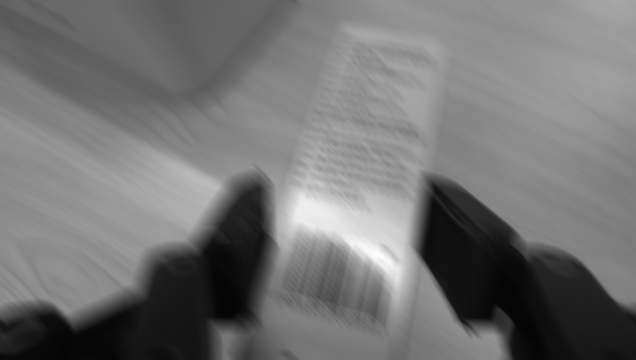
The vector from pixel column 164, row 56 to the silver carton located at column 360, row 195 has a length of fourteen centimetres.
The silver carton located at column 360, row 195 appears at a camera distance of eight centimetres.
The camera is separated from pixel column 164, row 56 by seventeen centimetres.
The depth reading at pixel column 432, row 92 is nine centimetres.
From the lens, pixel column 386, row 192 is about eight centimetres away.
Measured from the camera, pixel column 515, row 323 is seven centimetres away.
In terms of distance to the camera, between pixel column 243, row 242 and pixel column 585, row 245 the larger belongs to pixel column 585, row 245.
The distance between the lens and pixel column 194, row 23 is sixteen centimetres.
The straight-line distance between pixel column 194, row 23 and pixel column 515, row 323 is eighteen centimetres.
